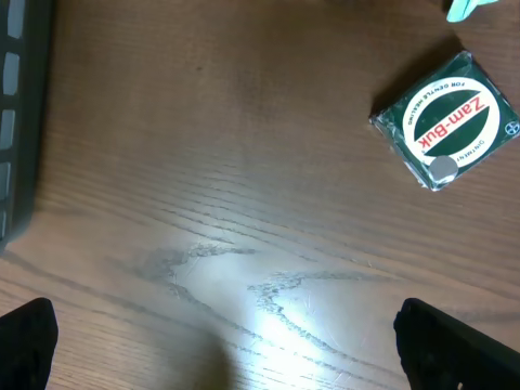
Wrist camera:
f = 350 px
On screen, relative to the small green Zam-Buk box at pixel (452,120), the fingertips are lower.
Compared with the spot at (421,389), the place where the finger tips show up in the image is higher.
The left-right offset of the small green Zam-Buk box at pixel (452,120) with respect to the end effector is 14 centimeters right.
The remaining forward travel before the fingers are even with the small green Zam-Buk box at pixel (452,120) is 14 centimeters.
